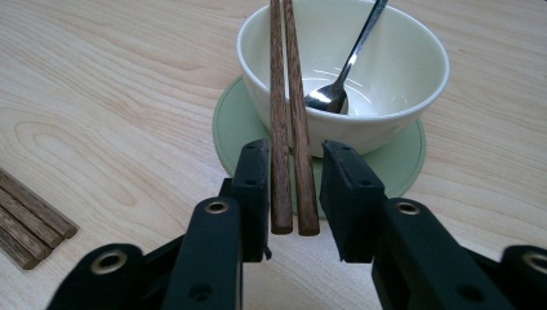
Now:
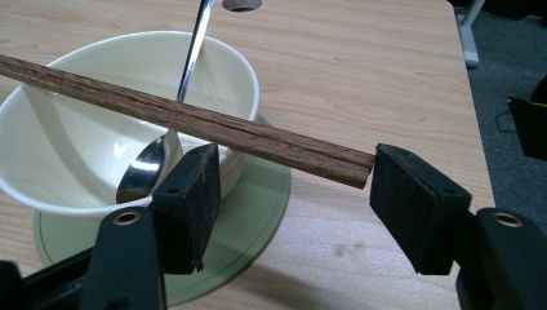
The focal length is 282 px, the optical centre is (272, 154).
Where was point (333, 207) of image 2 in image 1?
[463, 174]
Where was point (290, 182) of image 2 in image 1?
[424, 147]
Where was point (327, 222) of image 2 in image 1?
[458, 184]
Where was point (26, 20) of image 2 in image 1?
out of view
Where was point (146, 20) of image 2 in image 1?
out of view
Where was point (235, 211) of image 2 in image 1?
[380, 158]
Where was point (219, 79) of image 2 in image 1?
[387, 45]
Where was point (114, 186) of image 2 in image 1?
hidden
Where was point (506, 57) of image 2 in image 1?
out of view
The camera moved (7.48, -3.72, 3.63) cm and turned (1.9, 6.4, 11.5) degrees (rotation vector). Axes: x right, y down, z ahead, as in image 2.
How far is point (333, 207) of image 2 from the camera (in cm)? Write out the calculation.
Same point in image 1: (463, 174)
Lens distortion: small
With the camera's turn undone = (463, 174) rotated by (-1.9, -6.4, -11.5) degrees = (421, 149)
Disparity in x = 421 - 333 = 88 px
Pixels from centre = 421 - 272 = 149 px
Depth = (focal length × move right - pixels from centre × move ahead) / disparity = (282 × 7.48 - 149 × 3.63) / 88 = (2109.36 - 540.87) / 88 = 1568.49 / 88 = 17.8 cm
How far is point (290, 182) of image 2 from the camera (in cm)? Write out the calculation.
Same point in image 1: (424, 147)
Lens distortion: small
With the camera's turn undone = (424, 147) rotated by (-1.9, -6.4, -11.5) degrees = (382, 131)
Disparity in x = 382 - 290 = 92 px
Pixels from centre = 382 - 272 = 110 px
Depth = (focal length × move right - pixels from centre × move ahead) / disparity = (282 × 7.48 - 110 × 3.63) / 92 = (2109.36 - 399.3) / 92 = 1710.06 / 92 = 18.6 cm
